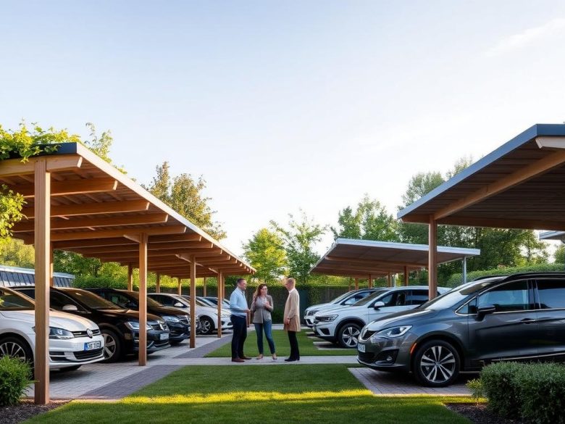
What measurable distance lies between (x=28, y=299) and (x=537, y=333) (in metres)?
8.68

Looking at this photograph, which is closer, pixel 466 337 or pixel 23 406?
pixel 23 406

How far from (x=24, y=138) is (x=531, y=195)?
27.1 feet

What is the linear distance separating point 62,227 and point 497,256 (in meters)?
56.1

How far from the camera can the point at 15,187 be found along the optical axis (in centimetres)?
962

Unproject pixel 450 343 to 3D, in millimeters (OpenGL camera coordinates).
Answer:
(2535, -1995, -9940)

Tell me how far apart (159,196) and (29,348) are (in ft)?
117

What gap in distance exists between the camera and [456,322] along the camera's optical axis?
9.92 m

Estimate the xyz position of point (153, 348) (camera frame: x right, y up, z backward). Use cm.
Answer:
(-297, -314, -1499)

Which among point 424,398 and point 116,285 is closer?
point 424,398

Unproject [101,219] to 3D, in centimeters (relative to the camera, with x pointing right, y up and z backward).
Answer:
(-368, -16, -1322)

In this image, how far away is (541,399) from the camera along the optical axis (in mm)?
6530

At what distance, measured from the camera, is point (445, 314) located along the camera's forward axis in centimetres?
1000

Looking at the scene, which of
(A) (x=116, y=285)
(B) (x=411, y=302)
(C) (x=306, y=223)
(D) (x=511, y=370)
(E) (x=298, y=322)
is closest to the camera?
(D) (x=511, y=370)

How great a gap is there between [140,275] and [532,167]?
8205 mm

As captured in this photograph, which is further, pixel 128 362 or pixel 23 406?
pixel 128 362

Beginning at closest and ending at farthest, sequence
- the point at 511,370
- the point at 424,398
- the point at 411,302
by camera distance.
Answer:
the point at 511,370, the point at 424,398, the point at 411,302

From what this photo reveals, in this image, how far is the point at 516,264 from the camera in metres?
62.0

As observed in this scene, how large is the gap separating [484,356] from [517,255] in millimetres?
57989

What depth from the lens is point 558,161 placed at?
27.1ft

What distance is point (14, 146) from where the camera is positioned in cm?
820

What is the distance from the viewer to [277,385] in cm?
1000

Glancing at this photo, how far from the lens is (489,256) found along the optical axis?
6351 cm
